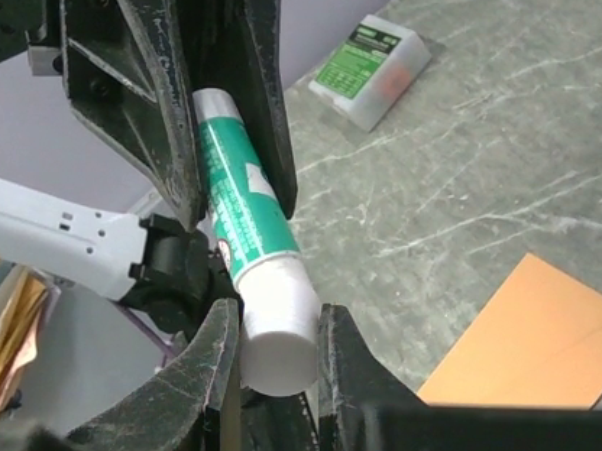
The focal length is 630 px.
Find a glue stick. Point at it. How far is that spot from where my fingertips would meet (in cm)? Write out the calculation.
Where the fingertips would meet: pixel (292, 317), depth: about 14.9 cm
Glue stick: pixel (256, 242), depth: about 15.7 cm
Ahead = object depth - fingertip depth = 15.7 - 14.9 = 0.8 cm
Right of the fingertips: about -0.9 cm
Down from the fingertips: about -1.8 cm
Total distance = sqrt(ahead^2 + right^2 + down^2) = sqrt(0.8^2 + (-0.9)^2 + (-1.8)^2) = 2.2 cm
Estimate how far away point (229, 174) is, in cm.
16.8
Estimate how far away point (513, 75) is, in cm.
58.3
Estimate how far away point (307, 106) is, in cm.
75.3
